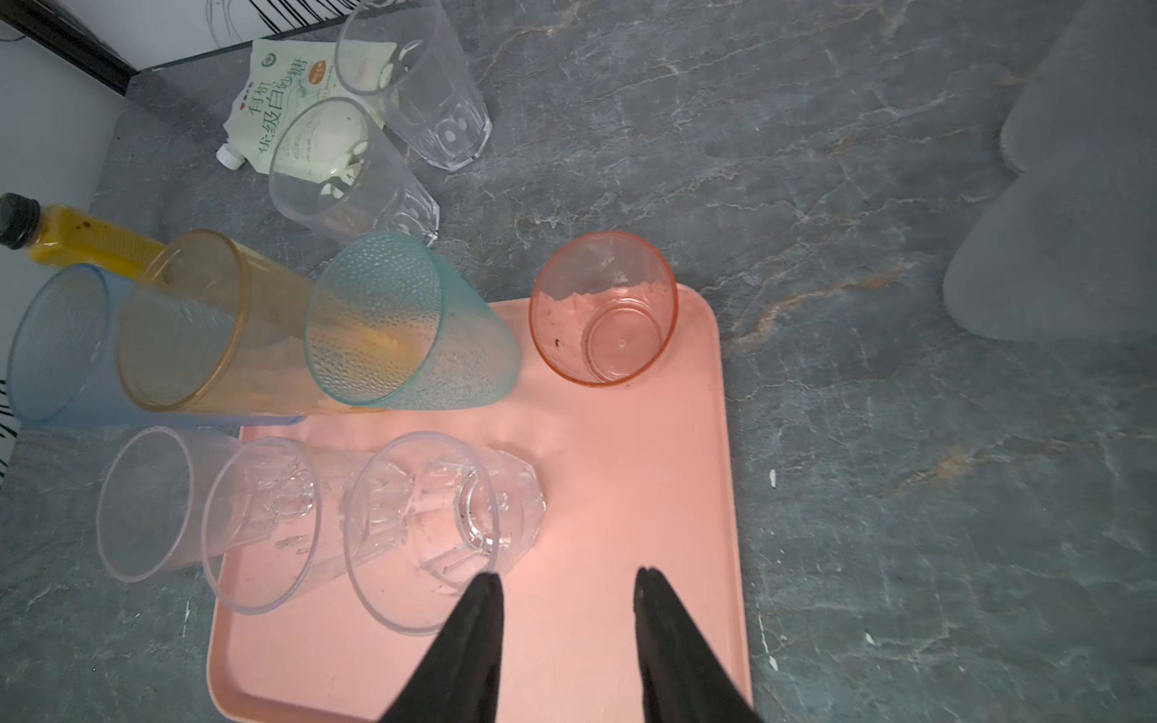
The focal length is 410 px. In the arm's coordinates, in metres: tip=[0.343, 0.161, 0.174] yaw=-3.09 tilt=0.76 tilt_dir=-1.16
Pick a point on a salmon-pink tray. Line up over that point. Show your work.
Salmon-pink tray: pixel (625, 469)
Where the gripper would land: (645, 512)
Error right in the picture ≈ -0.011 m
Error up in the picture ≈ 0.025 m
Picture right, in the arm's axes = (cos(yaw), sin(yaw)) = (cos(-3.09), sin(-3.09)) = (-0.999, -0.052)
Picture up, in the arm's axes = (-sin(yaw), cos(yaw)) = (0.052, -0.999)
Move = error right × picture right + error up × picture up = -0.011 × (-0.999, -0.052) + 0.025 × (0.052, -0.999) = (0.012, -0.024) m
Goal = tip + move = (0.343, 0.161) + (0.012, -0.024) = (0.355, 0.137) m
Length of the move = √(0.012² + (-0.024)²) = 0.027 m
Lined up already (within 0.02 m)? 0.027 ≥ 0.02, so no
